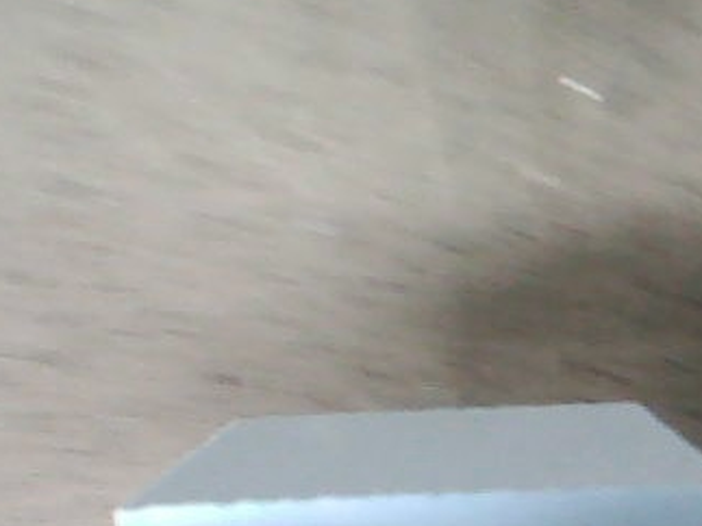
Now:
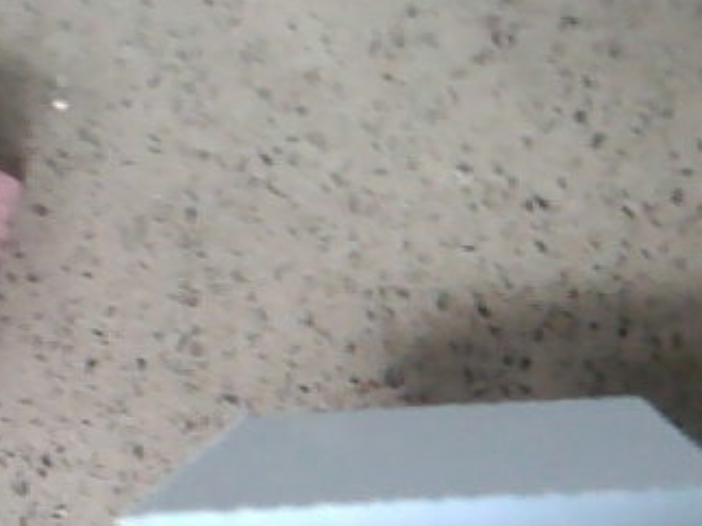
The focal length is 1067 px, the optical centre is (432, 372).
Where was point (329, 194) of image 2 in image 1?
out of view
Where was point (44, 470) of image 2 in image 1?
out of view
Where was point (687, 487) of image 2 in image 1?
moved
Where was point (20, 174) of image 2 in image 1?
out of view
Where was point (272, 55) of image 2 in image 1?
out of view
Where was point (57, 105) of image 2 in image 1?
out of view
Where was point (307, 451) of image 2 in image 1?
moved
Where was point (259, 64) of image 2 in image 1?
out of view
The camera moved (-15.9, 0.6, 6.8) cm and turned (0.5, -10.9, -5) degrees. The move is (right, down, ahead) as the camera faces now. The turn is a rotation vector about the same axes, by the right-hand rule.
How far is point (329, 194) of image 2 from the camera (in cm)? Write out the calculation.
In image 1: out of view, so can't triangulate
Depth by eye ~ 19.9 cm
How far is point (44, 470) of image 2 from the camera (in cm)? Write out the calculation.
In image 1: out of view, so can't triangulate
Depth by eye ~ 21.1 cm
